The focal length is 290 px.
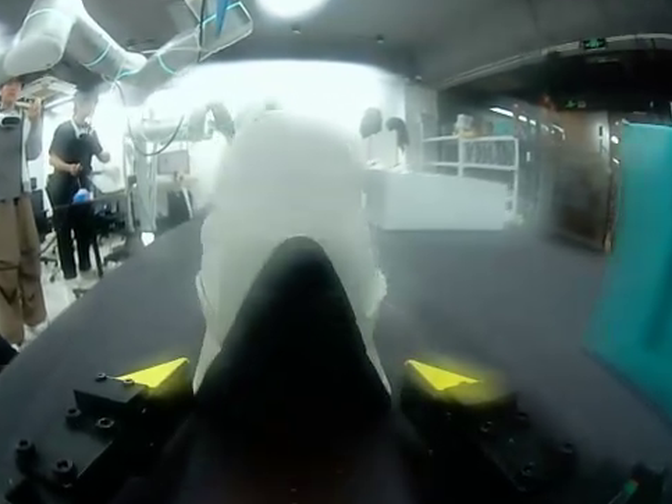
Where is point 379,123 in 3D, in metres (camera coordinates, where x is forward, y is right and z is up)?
(4.614, 0.771, 2.165)

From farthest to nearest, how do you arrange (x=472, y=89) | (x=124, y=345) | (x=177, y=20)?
(x=472, y=89)
(x=177, y=20)
(x=124, y=345)

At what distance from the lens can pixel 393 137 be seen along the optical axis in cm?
487.4

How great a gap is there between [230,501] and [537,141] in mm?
3657

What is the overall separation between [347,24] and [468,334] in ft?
16.416

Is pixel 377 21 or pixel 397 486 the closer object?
pixel 397 486

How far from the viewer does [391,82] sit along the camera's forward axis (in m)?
4.750

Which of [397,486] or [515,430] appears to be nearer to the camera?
[515,430]

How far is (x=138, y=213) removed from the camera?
187.9 cm

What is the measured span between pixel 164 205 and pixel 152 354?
14.768ft

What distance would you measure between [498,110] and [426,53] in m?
1.597

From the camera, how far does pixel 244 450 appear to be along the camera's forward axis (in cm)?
9.0

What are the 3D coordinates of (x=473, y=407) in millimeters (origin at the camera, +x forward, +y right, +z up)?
(66, 39, -42)

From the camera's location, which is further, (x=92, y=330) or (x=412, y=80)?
(x=412, y=80)

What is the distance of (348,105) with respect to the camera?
465.0 centimetres

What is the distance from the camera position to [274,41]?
13.137ft

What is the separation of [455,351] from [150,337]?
19.6 centimetres

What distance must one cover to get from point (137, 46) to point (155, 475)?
15.850ft

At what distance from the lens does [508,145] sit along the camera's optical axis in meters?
2.970

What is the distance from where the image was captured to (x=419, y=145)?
5.070m

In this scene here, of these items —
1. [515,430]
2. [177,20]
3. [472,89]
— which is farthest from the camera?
[472,89]

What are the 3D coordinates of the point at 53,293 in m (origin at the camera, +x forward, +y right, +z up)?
(1.617, -2.383, -0.343)

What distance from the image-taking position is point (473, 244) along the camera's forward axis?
0.422 meters
